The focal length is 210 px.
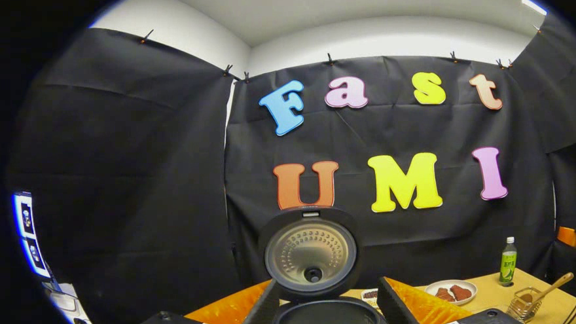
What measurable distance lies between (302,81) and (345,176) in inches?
26.51

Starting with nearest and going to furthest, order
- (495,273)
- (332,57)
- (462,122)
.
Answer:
(495,273), (462,122), (332,57)

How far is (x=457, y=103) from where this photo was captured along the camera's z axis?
812mm

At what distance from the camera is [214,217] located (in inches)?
37.98

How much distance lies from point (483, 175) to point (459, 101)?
19.02 inches

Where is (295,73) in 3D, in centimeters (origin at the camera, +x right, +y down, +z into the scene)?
(1.7, -61.1, 117.1)

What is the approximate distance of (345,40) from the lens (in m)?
1.553

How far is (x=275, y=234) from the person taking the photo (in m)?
0.382

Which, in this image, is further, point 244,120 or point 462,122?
point 244,120

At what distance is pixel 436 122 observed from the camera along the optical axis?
83.9 cm

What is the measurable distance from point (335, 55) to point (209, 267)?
58.87 inches

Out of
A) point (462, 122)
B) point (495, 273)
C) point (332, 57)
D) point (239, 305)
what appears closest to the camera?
point (239, 305)

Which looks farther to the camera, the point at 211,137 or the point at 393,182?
the point at 211,137

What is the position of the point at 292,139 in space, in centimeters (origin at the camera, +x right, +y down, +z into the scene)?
(1.9, -13.2, 109.1)

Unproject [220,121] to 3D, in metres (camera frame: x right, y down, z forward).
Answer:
(-0.383, -0.265, 1.120)

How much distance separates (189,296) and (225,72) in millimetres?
1382

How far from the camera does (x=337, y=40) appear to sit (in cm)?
159.6

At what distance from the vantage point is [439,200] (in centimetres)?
75.5

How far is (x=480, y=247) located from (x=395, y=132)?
793 mm

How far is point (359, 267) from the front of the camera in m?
0.388

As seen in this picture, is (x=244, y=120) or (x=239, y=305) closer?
(x=239, y=305)

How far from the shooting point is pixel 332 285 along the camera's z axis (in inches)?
14.79

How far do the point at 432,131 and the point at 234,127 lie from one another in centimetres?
106.1
